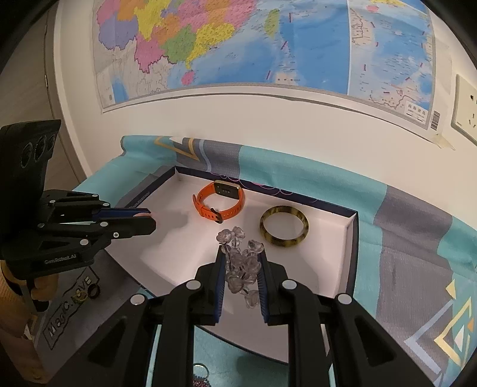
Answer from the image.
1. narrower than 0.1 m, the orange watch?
yes
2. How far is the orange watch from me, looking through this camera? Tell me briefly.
0.265 m, roughly.
